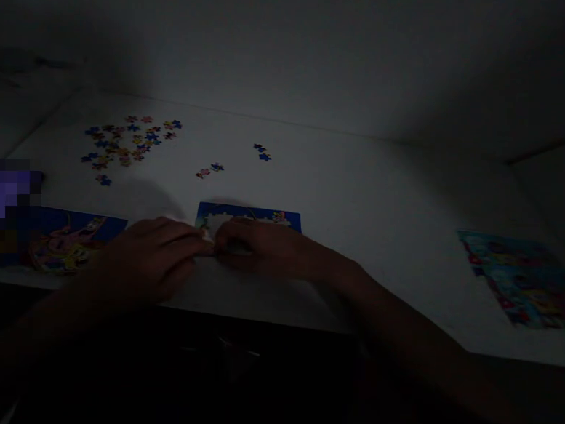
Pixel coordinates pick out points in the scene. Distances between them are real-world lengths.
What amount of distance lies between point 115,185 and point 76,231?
0.097m

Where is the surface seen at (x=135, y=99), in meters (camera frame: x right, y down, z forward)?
(-0.258, -0.273, 0.341)

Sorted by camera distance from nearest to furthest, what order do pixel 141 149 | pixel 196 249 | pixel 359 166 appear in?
pixel 196 249 → pixel 141 149 → pixel 359 166

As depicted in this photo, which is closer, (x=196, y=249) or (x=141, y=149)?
(x=196, y=249)

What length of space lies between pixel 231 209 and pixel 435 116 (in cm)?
41.7

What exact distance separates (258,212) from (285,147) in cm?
17.6

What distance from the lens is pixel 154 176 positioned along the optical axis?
303 mm

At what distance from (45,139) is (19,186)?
0.117 metres

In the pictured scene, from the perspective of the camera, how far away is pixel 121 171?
285mm

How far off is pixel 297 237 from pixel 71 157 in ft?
1.173

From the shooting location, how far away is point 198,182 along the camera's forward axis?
32.5cm

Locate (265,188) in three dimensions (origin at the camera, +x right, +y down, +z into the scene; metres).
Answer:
(-0.027, -0.050, 0.369)

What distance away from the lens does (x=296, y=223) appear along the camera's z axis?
1.168 feet

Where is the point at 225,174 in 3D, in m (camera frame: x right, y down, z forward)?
(-0.089, -0.080, 0.353)

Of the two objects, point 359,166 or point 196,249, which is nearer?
point 196,249

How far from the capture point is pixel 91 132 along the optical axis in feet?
0.971

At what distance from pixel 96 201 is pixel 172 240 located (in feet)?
0.566

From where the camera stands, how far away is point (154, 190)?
0.958 feet

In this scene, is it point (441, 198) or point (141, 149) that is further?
point (441, 198)

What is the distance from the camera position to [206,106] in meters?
0.381

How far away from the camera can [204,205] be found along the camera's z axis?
1.030 ft

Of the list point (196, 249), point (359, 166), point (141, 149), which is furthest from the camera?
point (359, 166)

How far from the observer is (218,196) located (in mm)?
329
